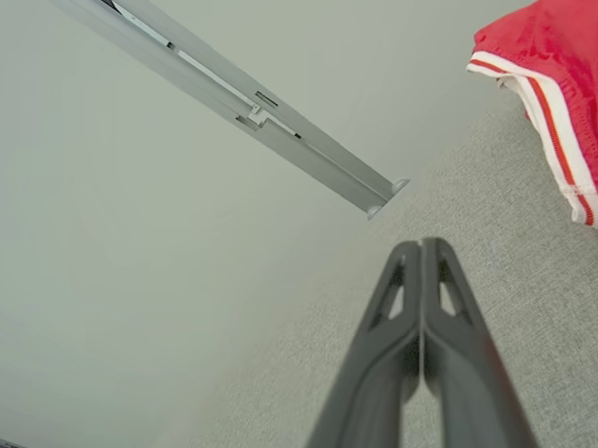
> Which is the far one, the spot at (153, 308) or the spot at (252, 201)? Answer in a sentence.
The spot at (153, 308) is further.
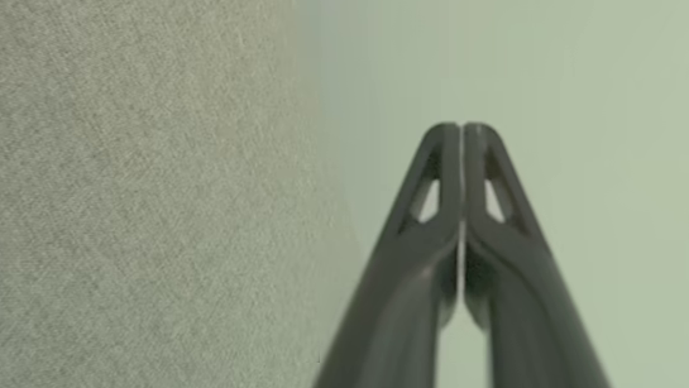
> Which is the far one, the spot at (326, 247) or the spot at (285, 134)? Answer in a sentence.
The spot at (326, 247) is further.
